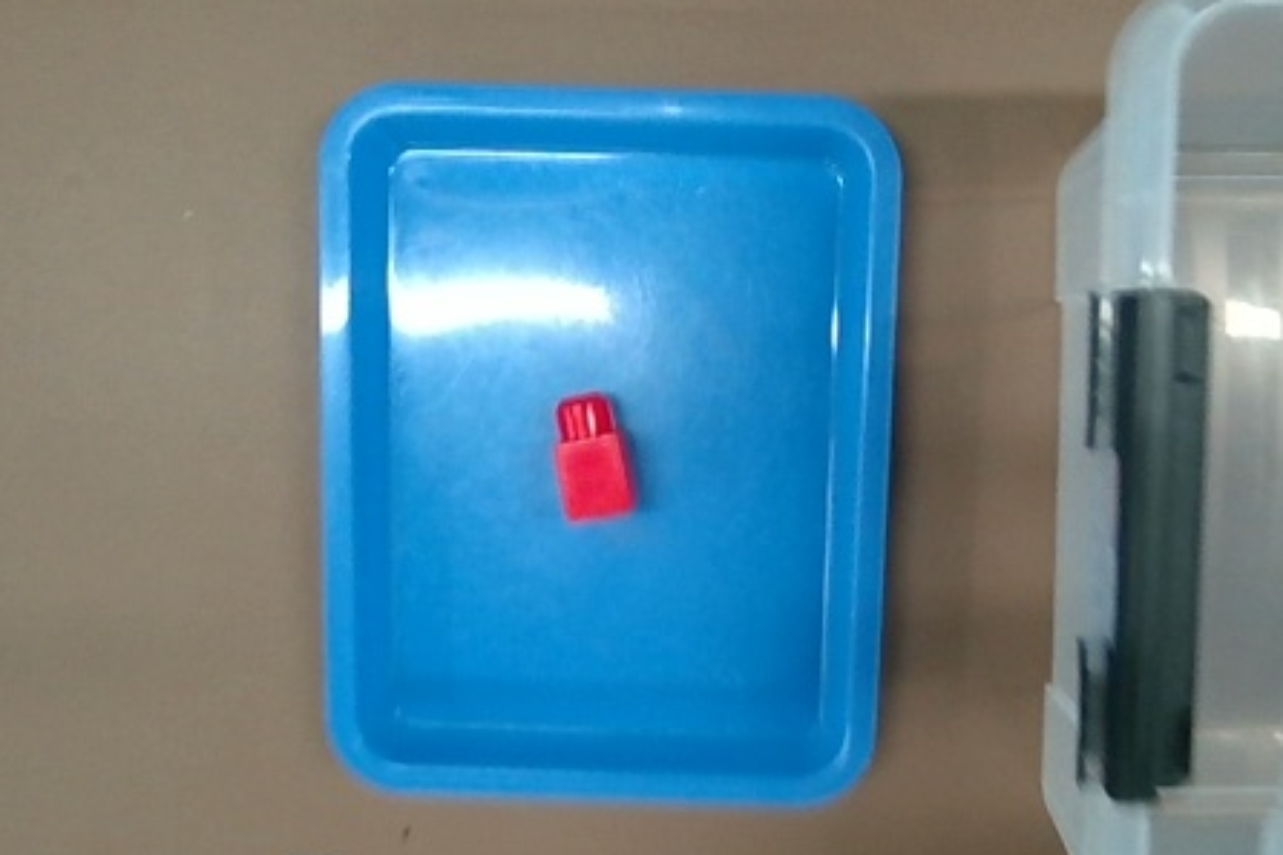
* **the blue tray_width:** 26.5 cm.
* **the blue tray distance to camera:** 53.4 cm.
